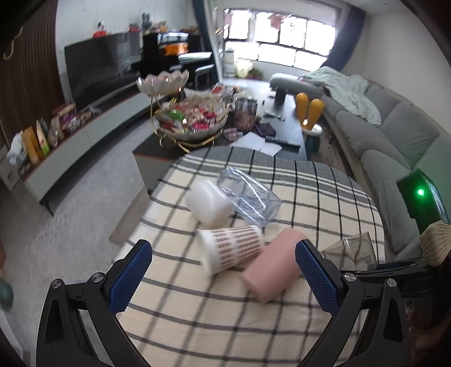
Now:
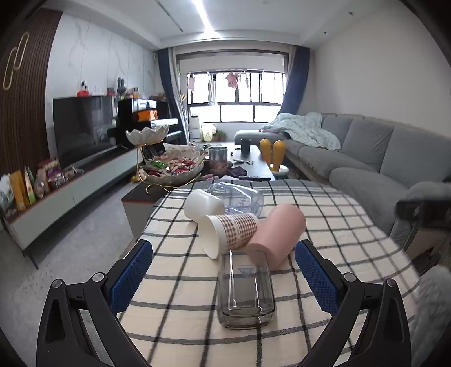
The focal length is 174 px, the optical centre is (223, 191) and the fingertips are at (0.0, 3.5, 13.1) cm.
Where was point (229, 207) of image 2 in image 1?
[241, 195]
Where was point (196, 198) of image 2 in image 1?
[199, 196]
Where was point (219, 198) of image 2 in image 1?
[228, 193]
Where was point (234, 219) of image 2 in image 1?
[233, 237]
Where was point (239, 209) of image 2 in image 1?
[251, 203]
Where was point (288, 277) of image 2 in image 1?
[273, 310]
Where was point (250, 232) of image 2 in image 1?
[250, 251]
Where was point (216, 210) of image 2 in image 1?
[220, 214]
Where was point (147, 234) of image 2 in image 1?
[147, 223]
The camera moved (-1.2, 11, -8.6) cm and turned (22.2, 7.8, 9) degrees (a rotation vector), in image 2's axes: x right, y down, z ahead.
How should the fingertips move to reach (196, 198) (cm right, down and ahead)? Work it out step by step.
Same point in image 1: (199, 196)
Lens distortion: small
With the camera's turn undone = (199, 196) rotated by (-22.2, -7.8, -9) degrees = (177, 275)
Parallax in y = 275 − 198 = 77 px
Pixels from centre = 275 − 191 = 84 px
Depth = (focal length × move down − pixels from centre × move ahead) ÷ parallax = (174 × 11 − 84 × (-8.6)) ÷ 77 = (1914 − (-722.4)) ÷ 77 = 2636.4 ÷ 77 = 34.2 cm
Right of the camera ≈ -5.5 cm
Down from the camera ≈ 1.4 cm
From the fingertips = (right, down, depth) − fingertips = (-5.5, 1.4, 34.2) − (0.0, 3.5, 13.1) = (-5.5, -2.1, 21.1) cm
Is that point where the fingertips would close? no
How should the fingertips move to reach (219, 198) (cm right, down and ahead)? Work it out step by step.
Same point in image 1: (228, 193)
Lens distortion: small
With the camera's turn undone = (228, 193) rotated by (-22.2, -7.8, -9) degrees = (209, 265)
Parallax in y = 265 − 198 = 67 px
Pixels from centre = 265 − 191 = 74 px
Depth = (focal length × move down − pixels from centre × move ahead) ÷ parallax = (174 × 11 − 74 × (-8.6)) ÷ 67 = (1914 − (-636.4)) ÷ 67 = 2550.4 ÷ 67 = 38.1 cm
Right of the camera ≈ -1.0 cm
Down from the camera ≈ 1.3 cm
From the fingertips = (right, down, depth) − fingertips = (-1.0, 1.3, 38.1) − (0.0, 3.5, 13.1) = (-1.0, -2.2, 25.0) cm
Is that point where the fingertips would close? no
